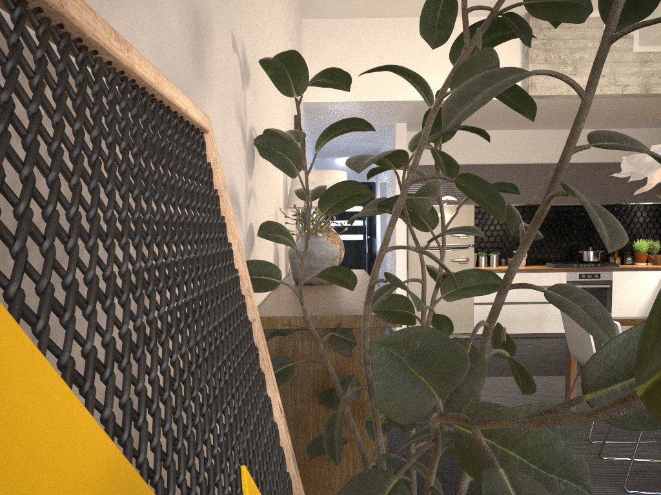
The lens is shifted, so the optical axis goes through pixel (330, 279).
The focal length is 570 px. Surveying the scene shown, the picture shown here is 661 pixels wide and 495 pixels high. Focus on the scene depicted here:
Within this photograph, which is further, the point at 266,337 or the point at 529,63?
the point at 529,63

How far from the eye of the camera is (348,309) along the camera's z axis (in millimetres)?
1820

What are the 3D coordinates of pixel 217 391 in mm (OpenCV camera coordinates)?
(-115, 116, 586)

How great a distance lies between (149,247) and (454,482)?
10.1 ft

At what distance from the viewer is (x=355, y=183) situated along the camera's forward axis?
1.71 m

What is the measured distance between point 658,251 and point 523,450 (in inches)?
324

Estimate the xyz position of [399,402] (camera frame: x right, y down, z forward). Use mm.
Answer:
(69, 125, 577)

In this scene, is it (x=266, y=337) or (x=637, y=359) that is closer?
(x=637, y=359)

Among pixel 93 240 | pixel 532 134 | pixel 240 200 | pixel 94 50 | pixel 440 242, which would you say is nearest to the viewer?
pixel 93 240

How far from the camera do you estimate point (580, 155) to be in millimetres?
7743

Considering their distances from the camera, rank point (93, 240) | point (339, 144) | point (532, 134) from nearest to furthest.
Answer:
point (93, 240), point (532, 134), point (339, 144)

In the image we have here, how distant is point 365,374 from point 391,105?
5264 millimetres

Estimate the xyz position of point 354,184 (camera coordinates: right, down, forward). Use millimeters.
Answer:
(71, -285, 1716)

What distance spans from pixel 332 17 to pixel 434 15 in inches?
192

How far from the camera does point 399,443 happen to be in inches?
150

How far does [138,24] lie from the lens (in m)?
0.76

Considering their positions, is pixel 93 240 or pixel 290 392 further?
pixel 290 392

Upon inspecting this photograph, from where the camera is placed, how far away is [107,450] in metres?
0.31

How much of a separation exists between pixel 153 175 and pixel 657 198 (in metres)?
8.25

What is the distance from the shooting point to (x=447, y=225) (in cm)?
161

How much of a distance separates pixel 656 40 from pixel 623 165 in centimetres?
256

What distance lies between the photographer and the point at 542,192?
7441 millimetres

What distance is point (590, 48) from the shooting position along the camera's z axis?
5.62m
